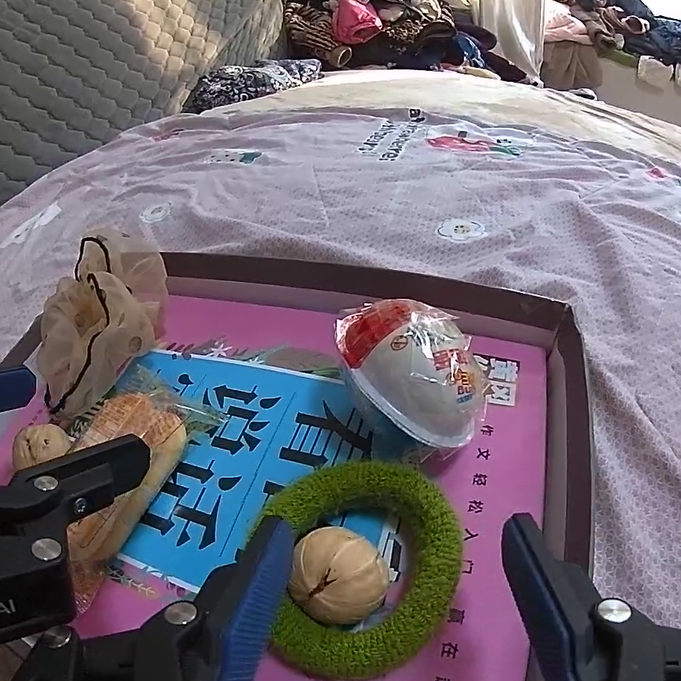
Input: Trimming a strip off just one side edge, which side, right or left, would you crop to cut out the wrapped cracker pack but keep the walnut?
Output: right
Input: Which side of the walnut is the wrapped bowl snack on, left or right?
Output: right
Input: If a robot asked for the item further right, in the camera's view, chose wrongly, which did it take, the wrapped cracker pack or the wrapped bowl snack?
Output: the wrapped cracker pack
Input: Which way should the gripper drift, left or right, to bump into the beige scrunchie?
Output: left
